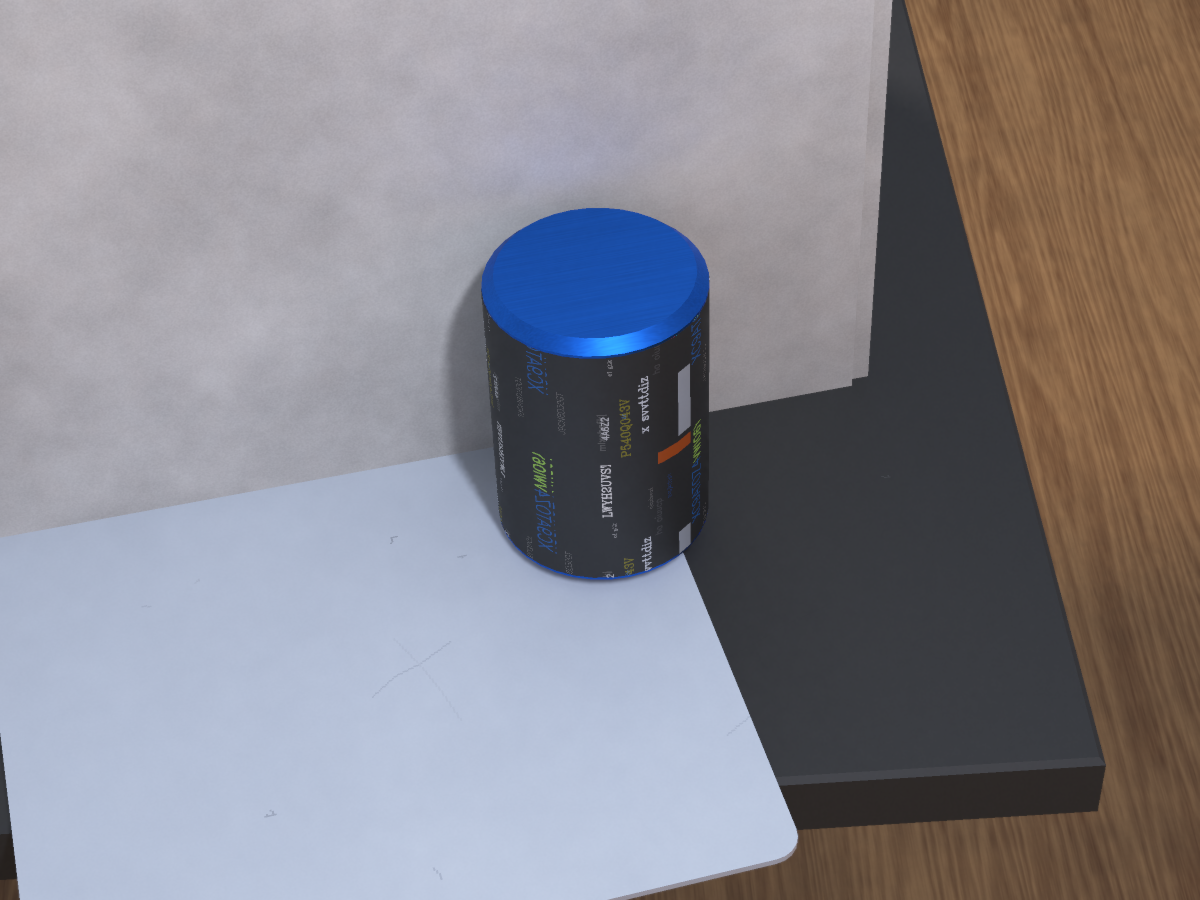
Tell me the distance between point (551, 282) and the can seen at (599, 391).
40 mm

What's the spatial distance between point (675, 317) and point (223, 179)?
152 mm

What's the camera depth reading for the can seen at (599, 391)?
777 mm

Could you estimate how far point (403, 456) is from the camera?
885 mm

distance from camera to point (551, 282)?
787 mm

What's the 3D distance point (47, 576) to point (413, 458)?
136 mm

